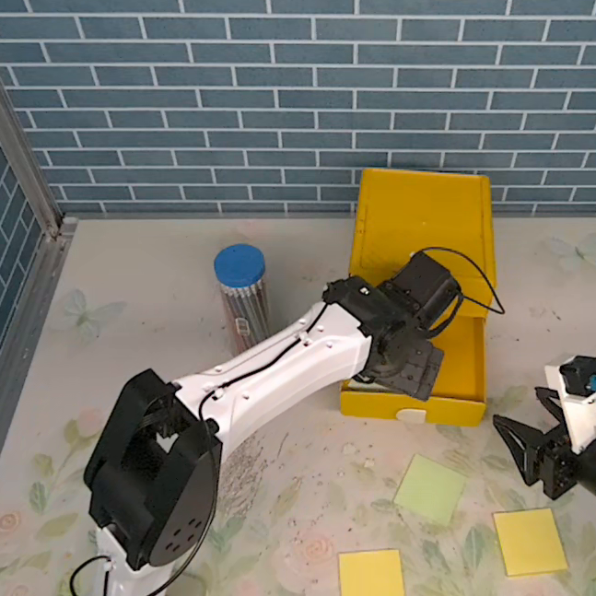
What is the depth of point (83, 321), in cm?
109.0
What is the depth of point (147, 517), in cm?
50.0
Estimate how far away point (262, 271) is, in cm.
90.4
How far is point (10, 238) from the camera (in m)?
1.144
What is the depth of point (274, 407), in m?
0.556
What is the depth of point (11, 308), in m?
1.150
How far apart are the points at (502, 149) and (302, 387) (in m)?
0.727
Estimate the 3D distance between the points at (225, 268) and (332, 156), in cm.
36.0
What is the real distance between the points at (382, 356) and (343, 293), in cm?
7.3
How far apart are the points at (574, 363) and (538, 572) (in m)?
0.336
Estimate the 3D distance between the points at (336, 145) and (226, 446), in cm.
73.2
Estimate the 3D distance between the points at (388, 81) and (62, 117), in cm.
53.2
